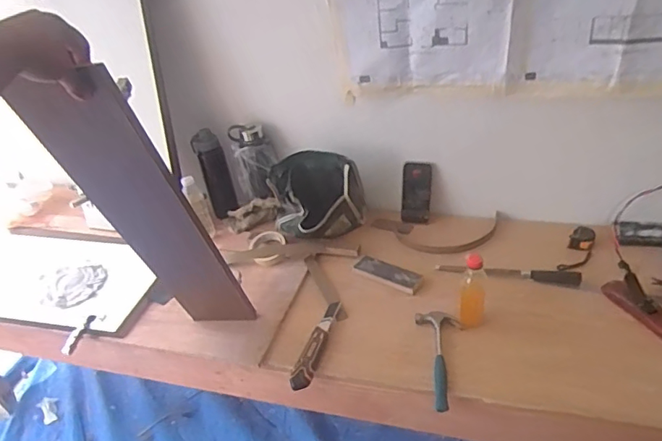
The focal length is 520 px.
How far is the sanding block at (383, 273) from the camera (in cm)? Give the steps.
Endpoints: (357, 260), (420, 287)
True size ≈ 17.0 cm
Size in the image = √((420 - 357)² + (287 - 260)²) = 69 px
Depth = focal length × true size / size in the image = 520 × 17.0 / 69 = 128.1 cm
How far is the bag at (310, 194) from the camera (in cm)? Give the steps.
Endpoints: (268, 187), (362, 187)
True size ≈ 25.2 cm
Size in the image = 362 - 268 = 94 px
Depth = focal length × true size / size in the image = 520 × 25.2 / 94 = 139.4 cm
